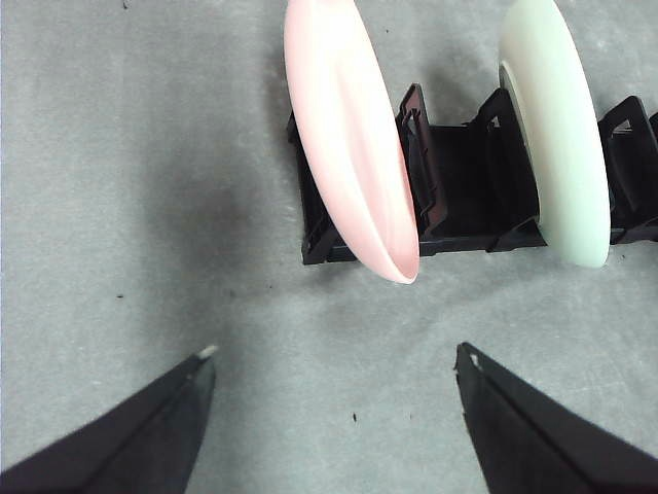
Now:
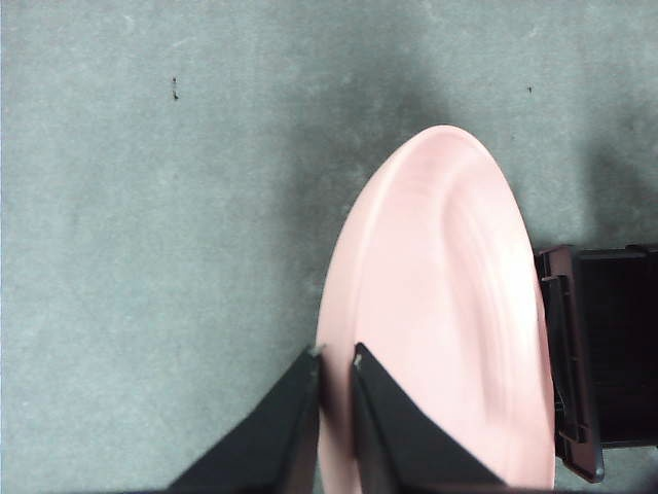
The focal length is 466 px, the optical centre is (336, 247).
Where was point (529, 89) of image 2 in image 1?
[386, 30]
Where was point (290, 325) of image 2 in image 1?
[224, 170]
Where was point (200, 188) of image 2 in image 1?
[145, 69]
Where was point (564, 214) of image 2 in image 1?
hidden
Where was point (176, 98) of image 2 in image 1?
[123, 6]
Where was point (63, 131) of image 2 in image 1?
[24, 20]
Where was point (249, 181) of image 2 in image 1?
[185, 68]
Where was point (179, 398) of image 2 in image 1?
[131, 220]
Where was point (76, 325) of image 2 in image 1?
[34, 162]
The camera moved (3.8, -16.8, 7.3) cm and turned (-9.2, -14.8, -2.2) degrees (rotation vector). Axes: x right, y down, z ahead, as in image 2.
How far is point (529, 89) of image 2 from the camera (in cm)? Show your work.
Same point in image 1: (386, 30)
Lens distortion: small
Without the rotation = (386, 30) rotated by (9.2, 14.8, 2.2) degrees = (538, -85)
Shift in y = -85 - 89 = -174 px
Pixels from centre = -85 - 247 = -332 px
Depth = (focal length * move down - pixels from centre * move ahead) / shift = (466 * (-16.8) - (-332) * 7.3) / (-174) = (-7828.8 - (-2423.6)) / (-174) = -5405.2 / (-174) = 31.1 cm
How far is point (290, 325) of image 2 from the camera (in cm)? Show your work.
Same point in image 1: (224, 170)
Lens distortion: small
Without the rotation = (224, 170) rotated by (9.2, 14.8, 2.2) degrees = (349, 91)
Shift in y = 91 - 325 = -234 px
Pixels from centre = 91 - 247 = -156 px
Depth = (focal length * move down - pixels from centre * move ahead) / shift = (466 * (-16.8) - (-156) * 7.3) / (-234) = (-7828.8 - (-1138.8)) / (-234) = -6690 / (-234) = 28.6 cm
